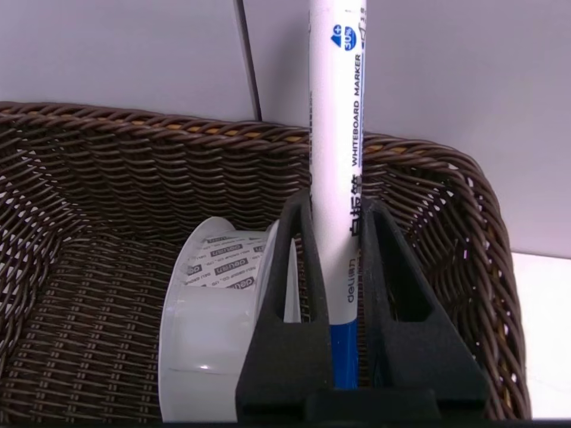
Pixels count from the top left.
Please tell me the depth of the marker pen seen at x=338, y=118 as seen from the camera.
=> Approximately 10.8 centimetres
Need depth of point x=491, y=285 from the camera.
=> Approximately 15.5 centimetres
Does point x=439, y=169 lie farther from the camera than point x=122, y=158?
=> No
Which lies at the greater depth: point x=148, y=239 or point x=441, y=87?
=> Point x=148, y=239
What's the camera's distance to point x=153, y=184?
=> Approximately 23.7 centimetres
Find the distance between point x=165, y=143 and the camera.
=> Approximately 21.1 centimetres
